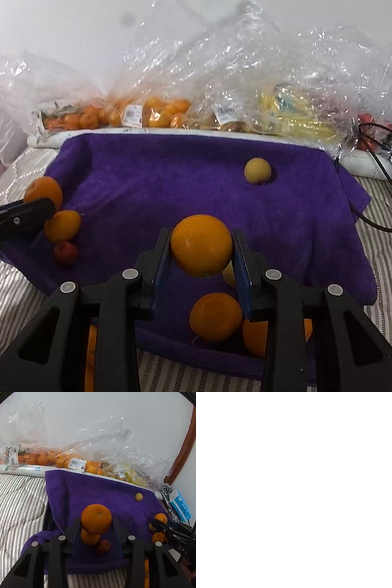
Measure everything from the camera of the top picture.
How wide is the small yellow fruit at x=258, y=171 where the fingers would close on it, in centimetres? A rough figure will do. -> ~3 cm
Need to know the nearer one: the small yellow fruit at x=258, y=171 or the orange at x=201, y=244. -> the orange
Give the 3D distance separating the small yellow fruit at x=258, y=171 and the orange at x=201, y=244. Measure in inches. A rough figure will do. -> ~5 in
